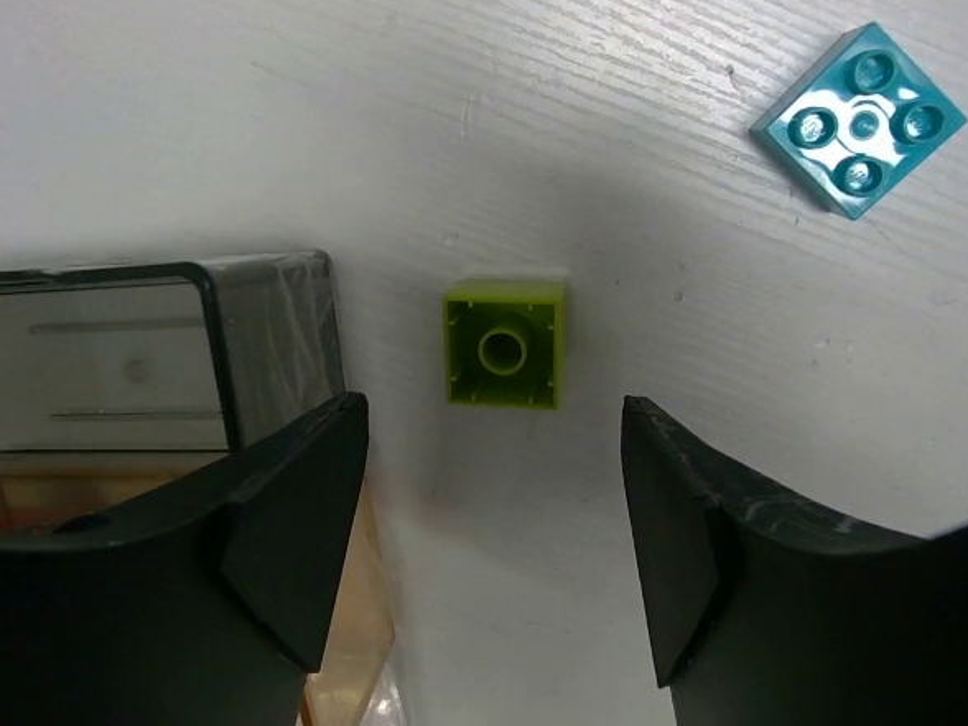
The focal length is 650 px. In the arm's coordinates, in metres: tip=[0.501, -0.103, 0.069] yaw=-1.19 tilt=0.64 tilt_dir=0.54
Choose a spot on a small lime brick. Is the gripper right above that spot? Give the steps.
Small lime brick: pixel (506, 344)
Going straight down, the gripper lands at: (507, 373)
Offset right in the picture: about -0.001 m
Offset up in the picture: about 0.006 m
Picture right, in the arm's axes = (cos(yaw), sin(yaw)) = (cos(-1.19), sin(-1.19)) = (0.372, -0.928)
Picture up, in the arm's axes = (-sin(yaw), cos(yaw)) = (0.928, 0.372)
Move = offset right * picture right + offset up * picture up = -0.001 * (0.372, -0.928) + 0.006 * (0.928, 0.372) = (0.005, 0.003) m
Goal = tip + move = (0.501, -0.103) + (0.005, 0.003) = (0.506, -0.100) m
Length of the move = sqrt(0.005^2 + 0.003^2) = 0.006 m
Lined up (within 0.02 m)? 0.006 < 0.02, so yes
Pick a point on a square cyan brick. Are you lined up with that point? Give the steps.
Square cyan brick: pixel (860, 119)
Going straight down, the gripper lands at: (507, 373)
Offset right in the picture: about 0.082 m
Offset up in the picture: about 0.064 m
Picture right, in the arm's axes = (cos(yaw), sin(yaw)) = (cos(-1.19), sin(-1.19)) = (0.372, -0.928)
Picture up, in the arm's axes = (-sin(yaw), cos(yaw)) = (0.928, 0.372)
Move = offset right * picture right + offset up * picture up = 0.082 * (0.372, -0.928) + 0.064 * (0.928, 0.372) = (0.090, -0.052) m
Goal = tip + move = (0.501, -0.103) + (0.090, -0.052) = (0.591, -0.155) m
Length of the move = sqrt(0.090^2 + (-0.052)^2) = 0.104 m
Lined up (within 0.02 m)? 0.104 >= 0.02, so no
